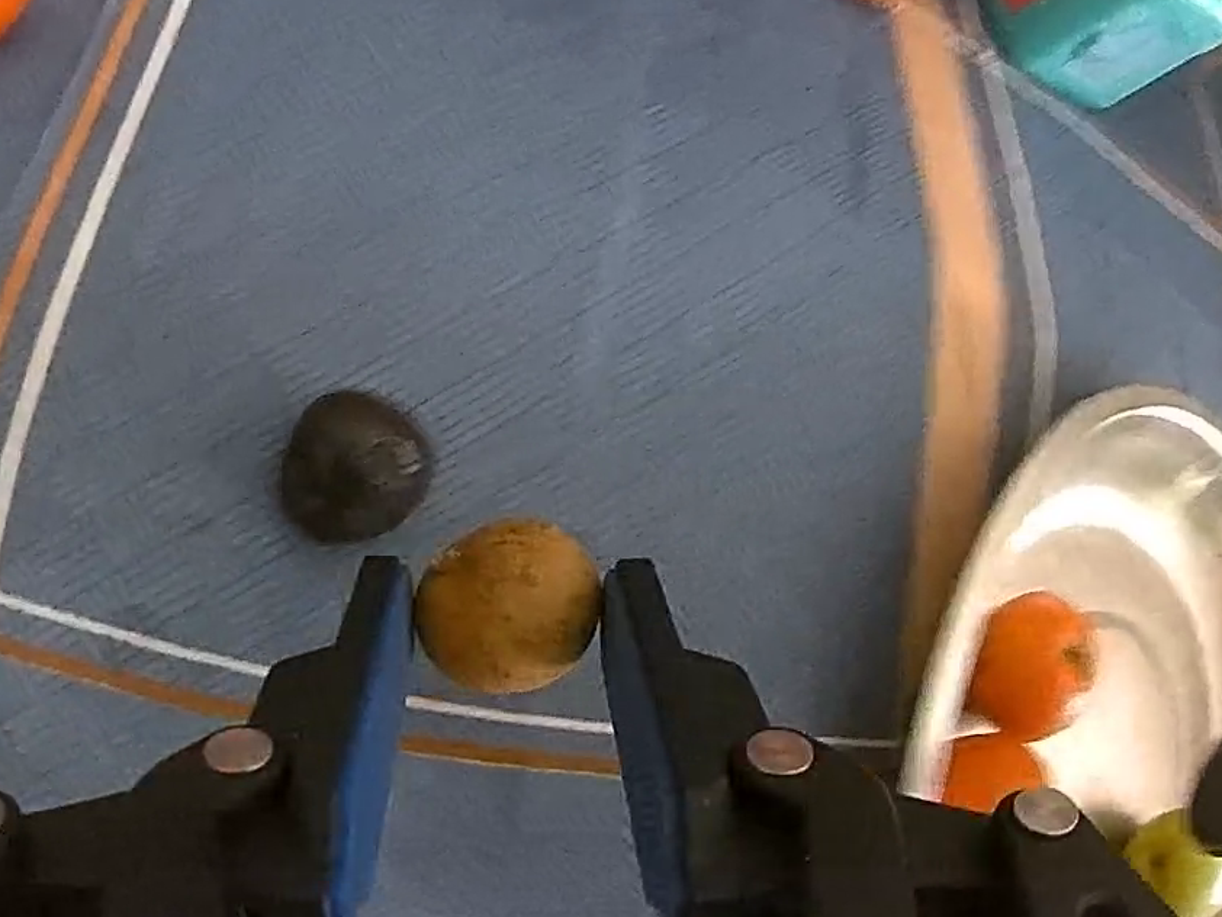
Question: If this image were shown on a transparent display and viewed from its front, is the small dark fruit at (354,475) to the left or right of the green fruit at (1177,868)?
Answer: left

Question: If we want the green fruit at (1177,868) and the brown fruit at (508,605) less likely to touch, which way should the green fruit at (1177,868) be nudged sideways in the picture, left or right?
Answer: right

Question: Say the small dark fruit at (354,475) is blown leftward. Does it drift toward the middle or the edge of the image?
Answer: the edge

